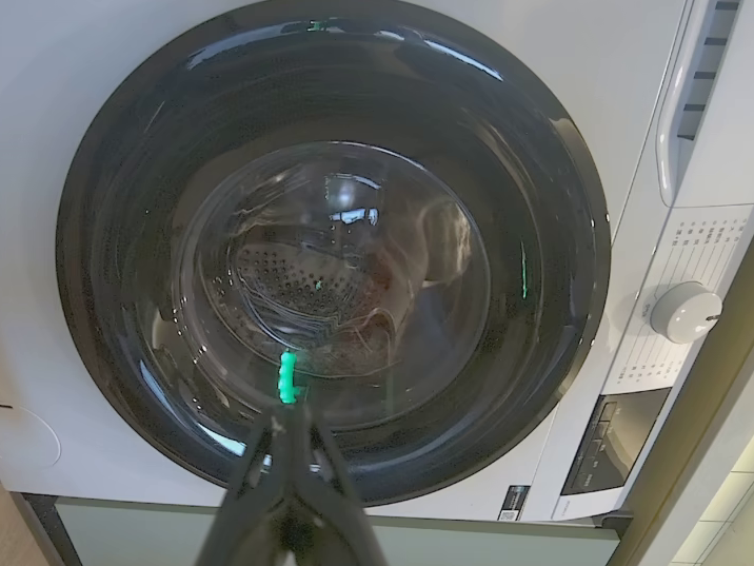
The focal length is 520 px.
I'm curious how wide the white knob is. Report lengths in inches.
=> about 2.0 inches
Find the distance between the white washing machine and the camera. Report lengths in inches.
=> about 16.6 inches
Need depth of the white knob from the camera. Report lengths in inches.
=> about 16.7 inches
